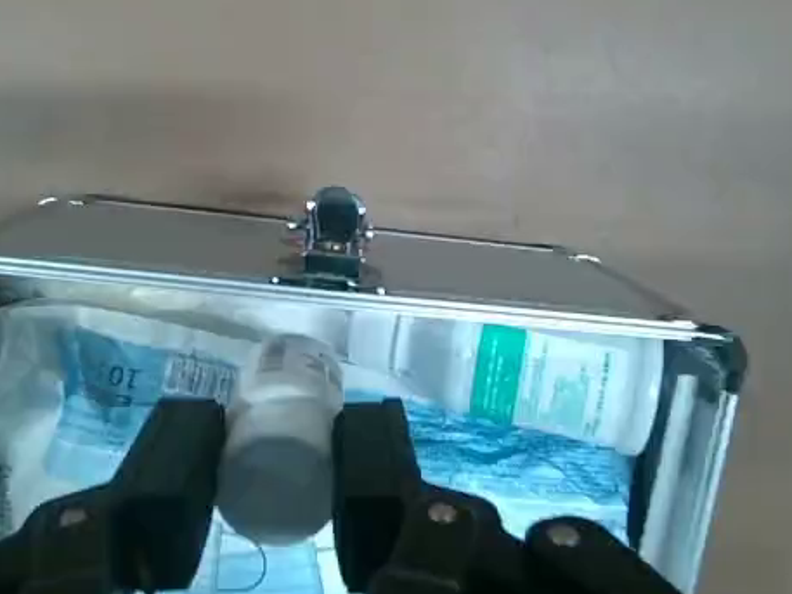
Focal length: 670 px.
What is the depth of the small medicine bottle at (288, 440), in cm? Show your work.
Physical span ~ 2.0 cm
Edge pixels: (228, 433), (331, 445)
Apparent span = sqrt((331 - 228)**2 + (445 - 433)**2) = 104 px
Depth = focal length * physical span / apparent span = 670 * 2.0 / 104 = 12.9 cm
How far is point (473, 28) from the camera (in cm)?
29.5
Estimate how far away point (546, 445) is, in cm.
21.9
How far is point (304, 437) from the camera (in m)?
0.128
